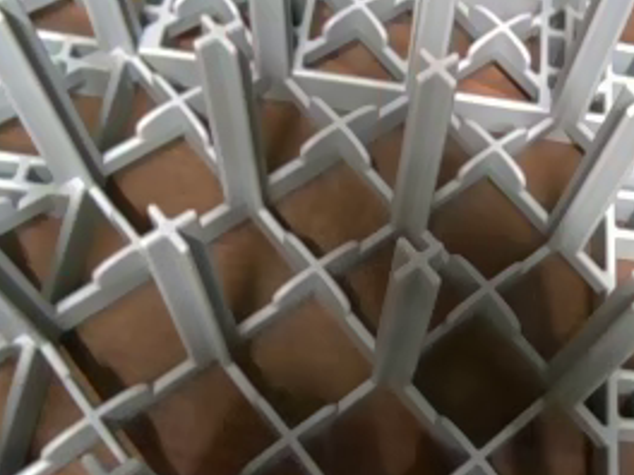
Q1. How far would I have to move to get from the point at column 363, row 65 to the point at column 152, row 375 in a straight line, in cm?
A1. 14 cm.

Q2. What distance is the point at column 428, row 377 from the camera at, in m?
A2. 0.25 m.

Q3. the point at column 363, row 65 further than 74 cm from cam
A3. No.

